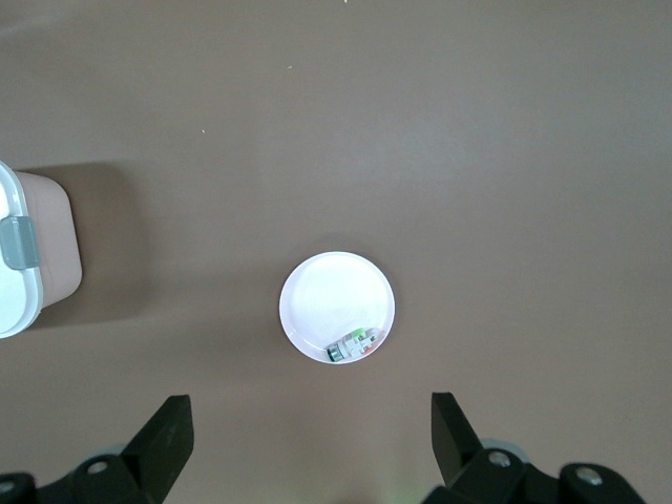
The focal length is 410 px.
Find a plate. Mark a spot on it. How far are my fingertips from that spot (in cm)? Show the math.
Where the fingertips would meet: pixel (311, 401), depth ≈ 16.4 cm
Plate: pixel (337, 293), depth ≈ 66.2 cm
Forward = object depth - fingertip depth = 66.2 - 16.4 = 49.8 cm
Right of the fingertips ≈ 1.0 cm
Down from the fingertips ≈ 0.5 cm
Distance = √(forward² + right² + down²) = √(49.8² + 1.0² + 0.5²) = 49.8 cm
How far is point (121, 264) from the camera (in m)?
0.66
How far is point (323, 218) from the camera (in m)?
0.65
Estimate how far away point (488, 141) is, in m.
0.63
